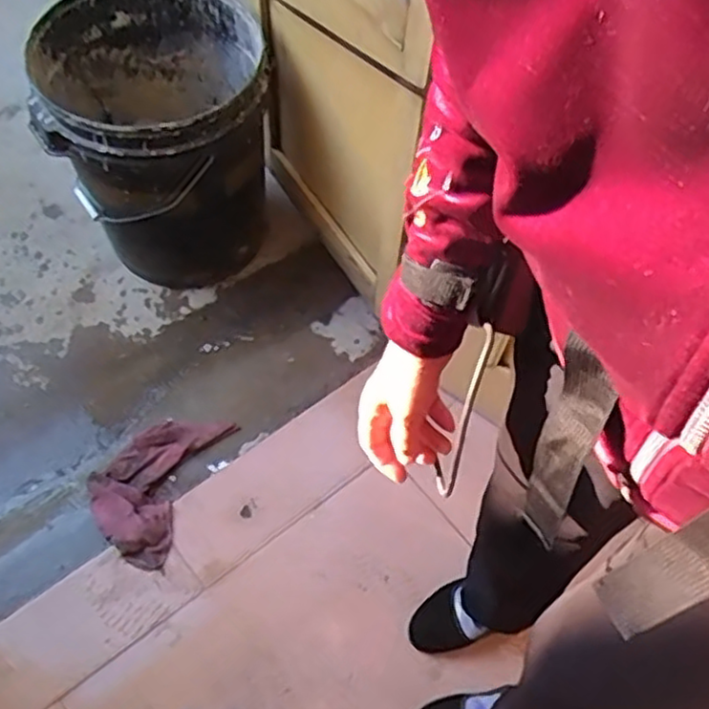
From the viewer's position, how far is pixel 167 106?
1467 mm

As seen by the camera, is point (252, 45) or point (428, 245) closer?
point (428, 245)

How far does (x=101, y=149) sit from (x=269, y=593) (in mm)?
738

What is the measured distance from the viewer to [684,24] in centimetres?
17.3

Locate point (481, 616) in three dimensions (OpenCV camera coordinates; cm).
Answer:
(18.6, 38.6, 101.7)

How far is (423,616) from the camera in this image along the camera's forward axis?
1.05 meters

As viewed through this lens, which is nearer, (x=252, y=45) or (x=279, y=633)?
(x=279, y=633)

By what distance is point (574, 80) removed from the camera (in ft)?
0.69

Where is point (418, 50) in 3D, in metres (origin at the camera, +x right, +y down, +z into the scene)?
(0.078, -0.365, 0.855)

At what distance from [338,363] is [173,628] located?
0.54 meters

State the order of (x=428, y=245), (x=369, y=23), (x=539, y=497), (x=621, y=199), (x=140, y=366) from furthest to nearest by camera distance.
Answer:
1. (x=140, y=366)
2. (x=369, y=23)
3. (x=428, y=245)
4. (x=539, y=497)
5. (x=621, y=199)

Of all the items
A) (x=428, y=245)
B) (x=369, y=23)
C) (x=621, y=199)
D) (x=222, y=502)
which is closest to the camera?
(x=621, y=199)

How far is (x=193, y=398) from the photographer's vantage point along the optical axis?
130.4 cm

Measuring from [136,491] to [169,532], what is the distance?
0.350 ft

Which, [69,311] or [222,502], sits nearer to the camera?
[222,502]

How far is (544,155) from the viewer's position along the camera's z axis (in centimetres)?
22.0

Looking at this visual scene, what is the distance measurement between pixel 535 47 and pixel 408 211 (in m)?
0.28

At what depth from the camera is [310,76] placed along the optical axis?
1300 mm

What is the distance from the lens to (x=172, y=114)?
1.49 metres

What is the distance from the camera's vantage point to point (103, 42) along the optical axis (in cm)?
131.8

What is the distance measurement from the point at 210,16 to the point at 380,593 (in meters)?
1.05

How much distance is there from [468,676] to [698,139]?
0.96 metres

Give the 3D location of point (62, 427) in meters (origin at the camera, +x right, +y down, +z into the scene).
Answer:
(-0.531, 0.134, 1.280)
